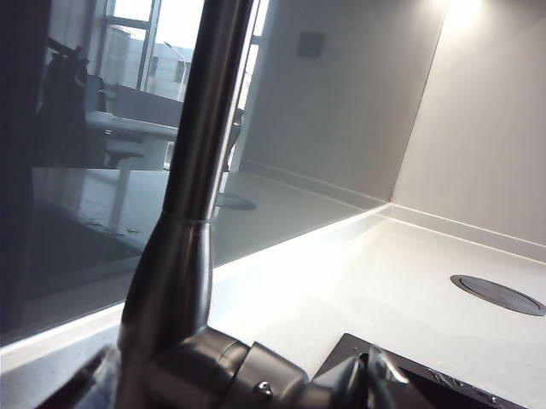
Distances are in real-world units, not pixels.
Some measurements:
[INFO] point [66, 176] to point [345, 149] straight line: 0.535 metres
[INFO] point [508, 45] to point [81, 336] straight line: 1.231 metres
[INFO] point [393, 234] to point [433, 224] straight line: 0.200 metres
